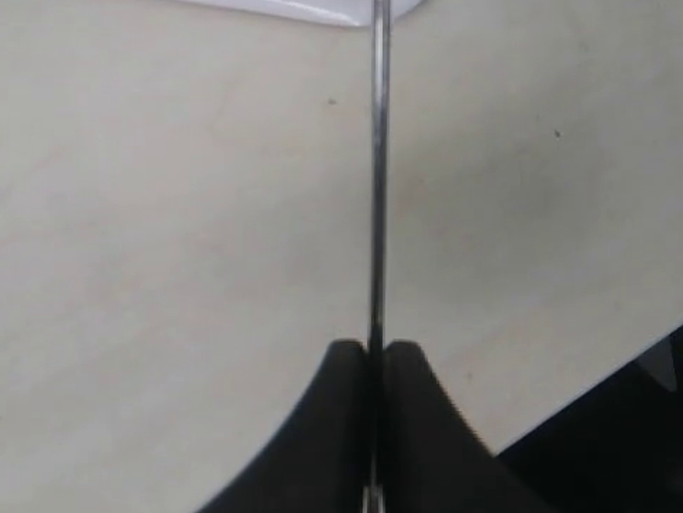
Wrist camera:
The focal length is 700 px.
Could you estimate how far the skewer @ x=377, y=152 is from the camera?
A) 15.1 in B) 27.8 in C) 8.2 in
C)
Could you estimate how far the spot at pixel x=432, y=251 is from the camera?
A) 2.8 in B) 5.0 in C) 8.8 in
C)
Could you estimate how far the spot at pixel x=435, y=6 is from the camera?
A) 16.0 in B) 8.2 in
B)
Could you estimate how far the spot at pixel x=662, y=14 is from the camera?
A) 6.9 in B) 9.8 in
B)
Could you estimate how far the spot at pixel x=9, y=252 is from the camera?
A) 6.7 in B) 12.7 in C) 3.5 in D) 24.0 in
A)
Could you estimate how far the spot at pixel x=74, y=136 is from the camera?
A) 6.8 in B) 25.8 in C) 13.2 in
A)
